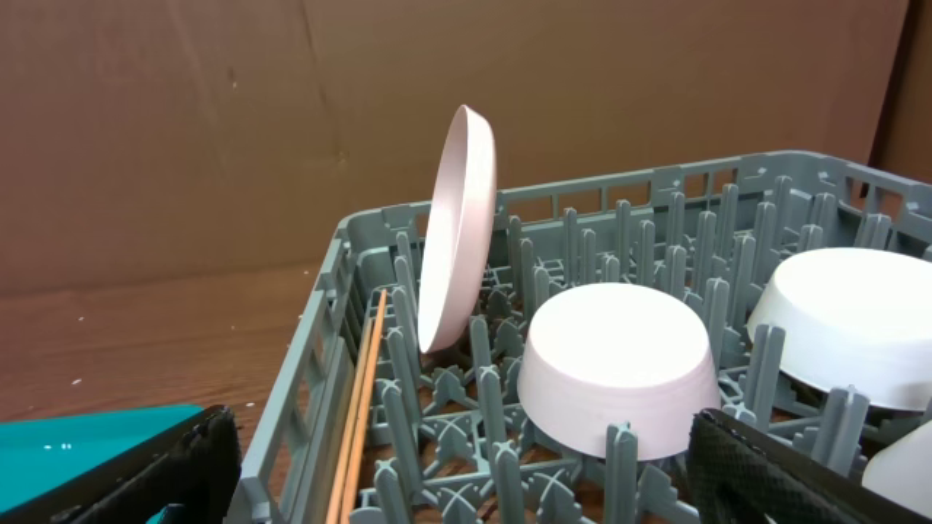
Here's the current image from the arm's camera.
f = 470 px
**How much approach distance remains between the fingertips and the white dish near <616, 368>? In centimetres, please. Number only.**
12.8

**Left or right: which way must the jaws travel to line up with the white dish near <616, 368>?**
right

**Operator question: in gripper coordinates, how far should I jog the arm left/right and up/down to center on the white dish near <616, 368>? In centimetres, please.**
right: 7.9, down: 8.2

